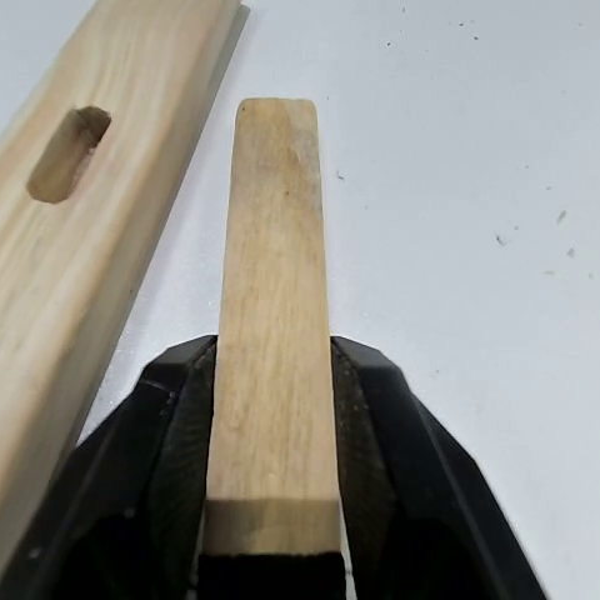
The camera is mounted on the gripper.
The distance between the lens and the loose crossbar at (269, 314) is 3.7 in.
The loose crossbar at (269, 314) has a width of 1.0 in.
